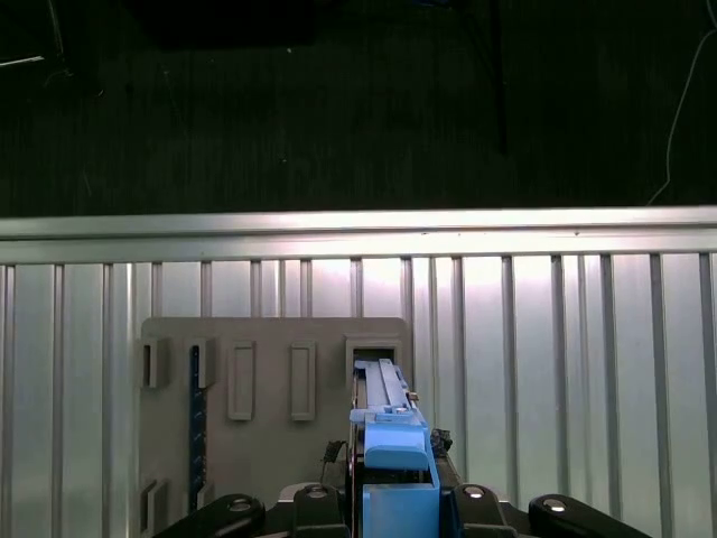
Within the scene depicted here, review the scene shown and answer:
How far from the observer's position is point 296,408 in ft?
1.077

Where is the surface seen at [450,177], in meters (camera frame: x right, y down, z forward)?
(0.241, -0.253, 1.160)

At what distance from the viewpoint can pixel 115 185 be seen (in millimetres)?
1180

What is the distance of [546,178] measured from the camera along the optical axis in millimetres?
1156

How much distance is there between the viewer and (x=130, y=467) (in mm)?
342

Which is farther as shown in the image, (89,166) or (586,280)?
(89,166)

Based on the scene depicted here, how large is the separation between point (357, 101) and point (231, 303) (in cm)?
96.2

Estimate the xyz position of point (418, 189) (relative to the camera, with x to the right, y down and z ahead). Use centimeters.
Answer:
(15.6, -22.0, 116.1)

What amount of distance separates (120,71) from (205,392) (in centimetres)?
119.6

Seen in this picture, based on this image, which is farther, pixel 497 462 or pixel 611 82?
pixel 611 82

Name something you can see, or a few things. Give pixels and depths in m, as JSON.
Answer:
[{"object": "holder plate", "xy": [270, 450], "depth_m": 0.333}]

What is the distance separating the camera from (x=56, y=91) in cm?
119.1

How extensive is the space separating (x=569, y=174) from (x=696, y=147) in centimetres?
34.9

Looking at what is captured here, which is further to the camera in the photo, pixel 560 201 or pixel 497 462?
pixel 560 201

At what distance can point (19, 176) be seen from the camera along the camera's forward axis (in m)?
1.185

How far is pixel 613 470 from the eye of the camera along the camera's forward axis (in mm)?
341

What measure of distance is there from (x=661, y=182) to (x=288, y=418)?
1233 mm

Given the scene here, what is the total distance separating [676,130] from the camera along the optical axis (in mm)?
1163
